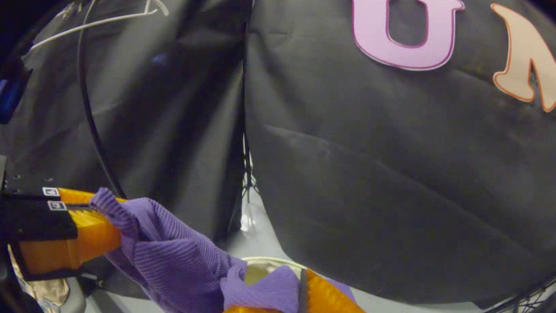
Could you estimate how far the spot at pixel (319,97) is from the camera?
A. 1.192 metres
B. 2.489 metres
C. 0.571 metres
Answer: C.
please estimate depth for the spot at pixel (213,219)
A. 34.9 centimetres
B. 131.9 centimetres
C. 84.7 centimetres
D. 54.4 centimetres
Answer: C.
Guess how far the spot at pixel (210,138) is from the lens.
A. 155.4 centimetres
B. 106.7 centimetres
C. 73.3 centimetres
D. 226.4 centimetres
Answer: C.
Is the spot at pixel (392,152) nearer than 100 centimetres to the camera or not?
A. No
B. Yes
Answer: B.
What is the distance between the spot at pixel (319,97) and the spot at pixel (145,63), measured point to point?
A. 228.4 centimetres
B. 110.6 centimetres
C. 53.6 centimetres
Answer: C.
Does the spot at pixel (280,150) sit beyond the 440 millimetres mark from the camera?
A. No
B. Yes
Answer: B.
